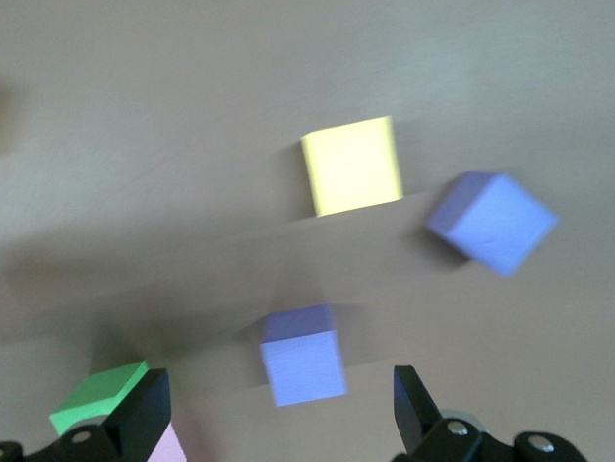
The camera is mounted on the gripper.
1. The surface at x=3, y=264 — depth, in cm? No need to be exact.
35 cm
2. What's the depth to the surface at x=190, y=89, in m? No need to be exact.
0.33 m
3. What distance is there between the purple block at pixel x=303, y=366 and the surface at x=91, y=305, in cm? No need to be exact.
21 cm
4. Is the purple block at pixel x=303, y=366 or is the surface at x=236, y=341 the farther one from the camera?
The surface at x=236, y=341
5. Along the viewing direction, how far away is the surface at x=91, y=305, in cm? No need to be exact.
36 cm
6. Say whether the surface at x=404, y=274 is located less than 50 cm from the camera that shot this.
Yes
